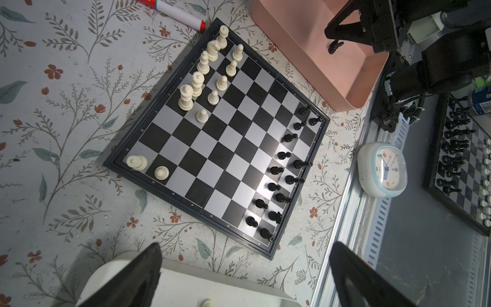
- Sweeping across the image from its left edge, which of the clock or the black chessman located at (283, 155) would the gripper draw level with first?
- The black chessman.
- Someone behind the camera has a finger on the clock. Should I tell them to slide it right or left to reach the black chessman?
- Left.
